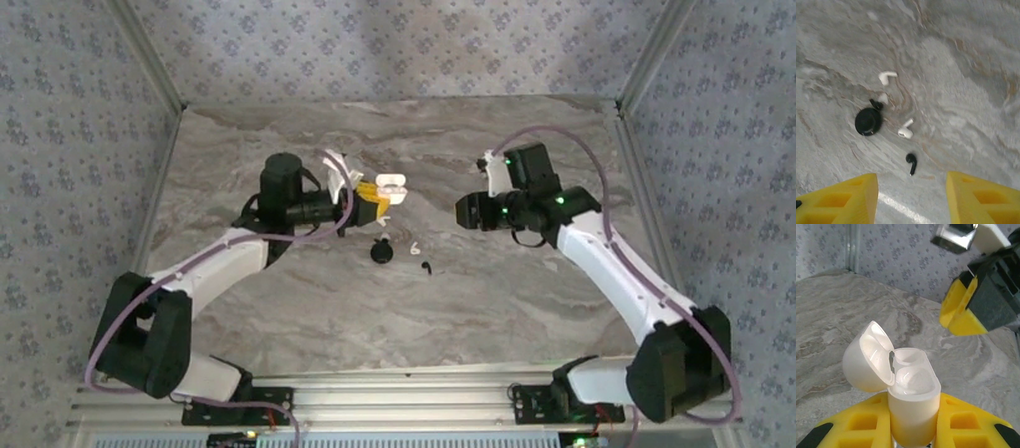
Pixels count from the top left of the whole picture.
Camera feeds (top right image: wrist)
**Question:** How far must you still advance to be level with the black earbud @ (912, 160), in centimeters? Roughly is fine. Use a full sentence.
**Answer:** Measured along the approach axis, the fingertips are short of the black earbud @ (912, 160) by 15 cm.

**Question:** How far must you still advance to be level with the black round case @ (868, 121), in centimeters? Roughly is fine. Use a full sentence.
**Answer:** Measured along the approach axis, the fingertips are short of the black round case @ (868, 121) by 20 cm.

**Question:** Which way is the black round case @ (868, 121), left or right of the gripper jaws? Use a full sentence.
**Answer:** To center on the black round case @ (868, 121), the arm must translate left.

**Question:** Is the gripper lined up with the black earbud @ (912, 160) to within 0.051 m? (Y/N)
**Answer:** N

